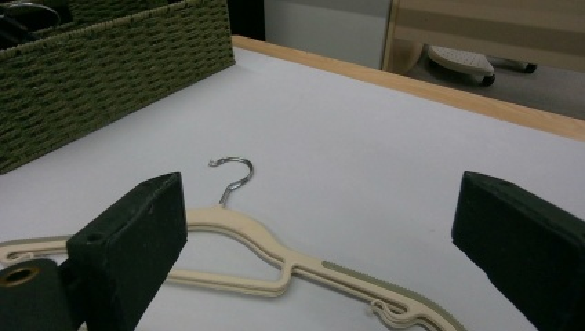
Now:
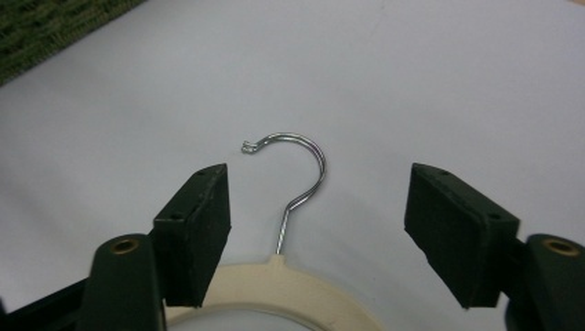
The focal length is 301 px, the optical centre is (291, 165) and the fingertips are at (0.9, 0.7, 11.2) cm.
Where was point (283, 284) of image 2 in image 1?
[219, 215]
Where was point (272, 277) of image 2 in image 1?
[214, 212]
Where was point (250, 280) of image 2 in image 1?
[202, 212]
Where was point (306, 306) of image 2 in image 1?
[229, 222]
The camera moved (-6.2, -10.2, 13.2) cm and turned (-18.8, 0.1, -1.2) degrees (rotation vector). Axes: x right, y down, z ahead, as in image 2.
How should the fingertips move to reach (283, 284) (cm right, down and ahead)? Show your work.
In image 1: (219, 215)
Lens distortion: small
Corrected for the turn = (219, 215) rotated by (18.8, -0.1, 1.2) degrees = (218, 114)
Parallax in y = 114 − 284 = -170 px
Pixels from centre = 114 − 165 = -51 px
Depth = (focal length × move down − pixels from centre × move ahead) ÷ parallax = (301 × (-10.2) − (-51) × 13.2) ÷ (-170) = (-3070.2 − (-673.2)) ÷ (-170) = -2397 ÷ (-170) = 14.1 cm
Right of the camera = (x − centre x) × depth ÷ focal length = (283 − 291) × 14.1 ÷ 301 = -0.4 cm
Down from the camera = (y − centre y) × depth ÷ focal length = (284 − 165) × 14.1 ÷ 301 = 5.6 cm
From the fingertips = (right, down, depth) − fingertips = (-0.4, 5.6, 14.1) − (0.9, 0.7, 11.2) = (-1.3, 4.9, 2.9) cm
Between the fingers? no
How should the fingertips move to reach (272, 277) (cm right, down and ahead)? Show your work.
In image 1: (214, 212)
Lens distortion: small
Corrected for the turn = (214, 212) rotated by (18.8, -0.1, 1.2) degrees = (213, 111)
Parallax in y = 111 − 277 = -166 px
Pixels from centre = 111 − 165 = -54 px
Depth = (focal length × move down − pixels from centre × move ahead) ÷ parallax = (301 × (-10.2) − (-54) × 13.2) ÷ (-166) = (-3070.2 − (-712.8)) ÷ (-166) = -2357.4 ÷ (-166) = 14.2 cm
Right of the camera = (x − centre x) × depth ÷ focal length = (272 − 291) × 14.2 ÷ 301 = -0.9 cm
Down from the camera = (y − centre y) × depth ÷ focal length = (277 − 165) × 14.2 ÷ 301 = 5.3 cm
From the fingertips = (right, down, depth) − fingertips = (-0.9, 5.3, 14.2) − (0.9, 0.7, 11.2) = (-1.8, 4.6, 3.0) cm
Between the fingers? no
